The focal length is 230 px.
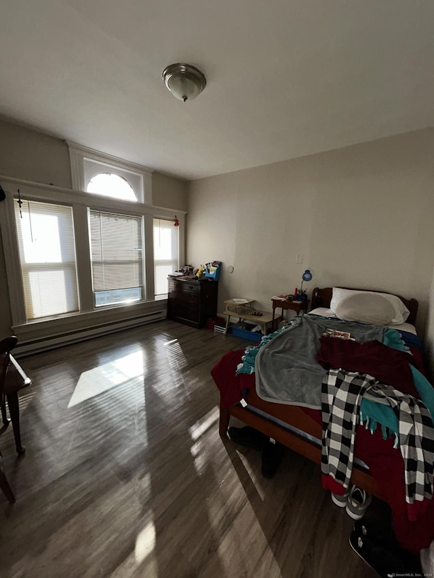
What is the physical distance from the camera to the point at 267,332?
3.52m

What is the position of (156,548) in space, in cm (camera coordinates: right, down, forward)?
(-29, 122, 109)

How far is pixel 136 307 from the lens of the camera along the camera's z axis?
4059 mm

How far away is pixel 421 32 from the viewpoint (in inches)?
53.2

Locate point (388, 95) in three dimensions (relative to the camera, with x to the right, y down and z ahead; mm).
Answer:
(1405, -1580, 1902)

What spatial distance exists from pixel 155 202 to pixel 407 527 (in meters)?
4.44

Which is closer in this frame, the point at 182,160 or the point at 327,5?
the point at 327,5

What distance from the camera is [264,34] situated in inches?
55.3

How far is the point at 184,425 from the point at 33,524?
3.13 ft

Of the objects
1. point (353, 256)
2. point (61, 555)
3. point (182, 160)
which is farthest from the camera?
point (182, 160)

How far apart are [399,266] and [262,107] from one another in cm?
223

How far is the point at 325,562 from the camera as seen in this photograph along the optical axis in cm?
106

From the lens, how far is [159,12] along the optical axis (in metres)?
1.29

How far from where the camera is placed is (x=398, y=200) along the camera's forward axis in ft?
8.53

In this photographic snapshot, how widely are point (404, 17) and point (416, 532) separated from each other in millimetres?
2502

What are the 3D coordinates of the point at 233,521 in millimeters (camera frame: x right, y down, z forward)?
(86, 1206, 1206)

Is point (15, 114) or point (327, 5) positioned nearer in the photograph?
point (327, 5)

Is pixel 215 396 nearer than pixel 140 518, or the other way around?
pixel 140 518

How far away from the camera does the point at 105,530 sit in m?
1.16

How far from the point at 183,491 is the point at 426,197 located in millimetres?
3418

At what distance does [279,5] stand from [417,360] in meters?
2.37

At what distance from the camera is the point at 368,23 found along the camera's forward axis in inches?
51.4

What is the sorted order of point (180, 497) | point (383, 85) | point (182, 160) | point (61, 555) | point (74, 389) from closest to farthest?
point (61, 555), point (180, 497), point (383, 85), point (74, 389), point (182, 160)
